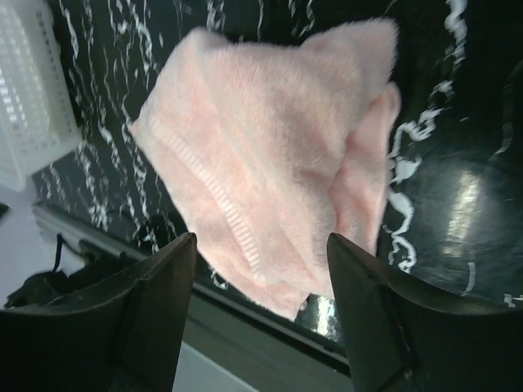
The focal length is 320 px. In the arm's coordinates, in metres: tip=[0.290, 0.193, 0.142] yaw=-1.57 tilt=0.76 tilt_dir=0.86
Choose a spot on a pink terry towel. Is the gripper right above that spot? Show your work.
Pink terry towel: pixel (264, 138)
Where the gripper would land: (351, 177)
Gap right in the image: about -0.036 m
Gap up in the image: about 0.034 m
Image right, in the arm's axes = (cos(yaw), sin(yaw)) = (cos(-1.57), sin(-1.57)) = (0.001, -1.000)
Image up, in the arm's axes = (-sin(yaw), cos(yaw)) = (1.000, 0.001)
Move = gap right * image right + gap up * image up = -0.036 * (0.001, -1.000) + 0.034 * (1.000, 0.001) = (0.034, 0.036) m
New position = tip + move = (0.290, 0.193) + (0.034, 0.036) = (0.324, 0.229) m
Distance to move = sqrt(0.034^2 + 0.036^2) = 0.050 m
Lined up (within 0.02 m)? 0.050 >= 0.02, so no
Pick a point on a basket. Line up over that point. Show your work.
Basket: pixel (38, 128)
Where the gripper would land: (351, 177)
Gap right in the image: about -0.403 m
Gap up in the image: about 0.002 m
Image right, in the arm's axes = (cos(yaw), sin(yaw)) = (cos(-1.57), sin(-1.57)) = (0.001, -1.000)
Image up, in the arm's axes = (-sin(yaw), cos(yaw)) = (1.000, 0.001)
Move = gap right * image right + gap up * image up = -0.403 * (0.001, -1.000) + 0.002 * (1.000, 0.001) = (0.002, 0.403) m
New position = tip + move = (0.290, 0.193) + (0.002, 0.403) = (0.292, 0.596) m
Distance to move = sqrt(0.002^2 + 0.403^2) = 0.403 m
Lined up to begin with (within 0.02 m)? 0.403 >= 0.02, so no
